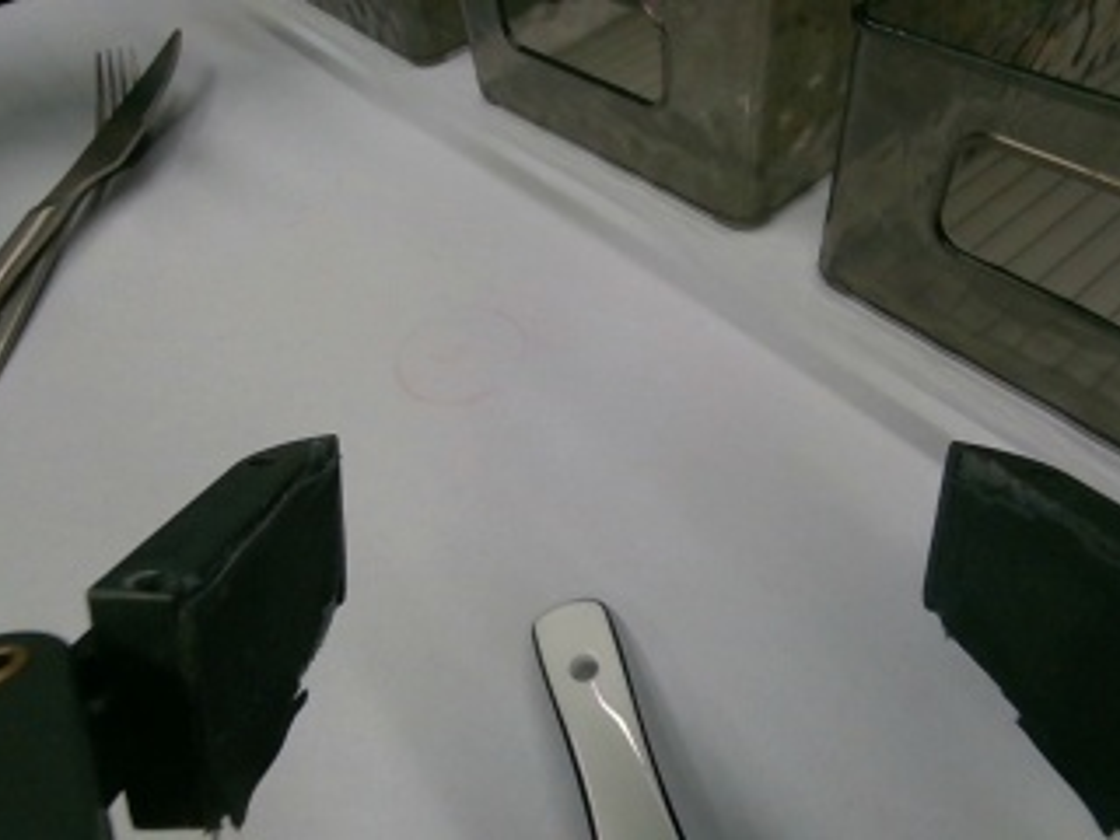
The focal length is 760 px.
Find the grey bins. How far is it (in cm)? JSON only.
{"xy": [1044, 194], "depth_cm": 23.7}
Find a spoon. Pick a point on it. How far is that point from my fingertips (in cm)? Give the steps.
Where the fingertips would meet: at (619, 464), depth ≈ 11.2 cm
Spoon: at (607, 719), depth ≈ 14.3 cm
Forward = object depth - fingertip depth = 14.3 - 11.2 = 3.1 cm
Right of the fingertips ≈ 0.0 cm
Down from the fingertips ≈ 5.0 cm
Straight-line distance = √(forward² + right² + down²) = √(3.1² + 0.0² + 5.0²) = 5.9 cm
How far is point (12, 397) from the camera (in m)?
0.24
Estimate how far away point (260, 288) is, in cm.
26.0
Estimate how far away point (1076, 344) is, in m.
0.17
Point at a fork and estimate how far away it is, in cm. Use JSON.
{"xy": [12, 323], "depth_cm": 26.1}
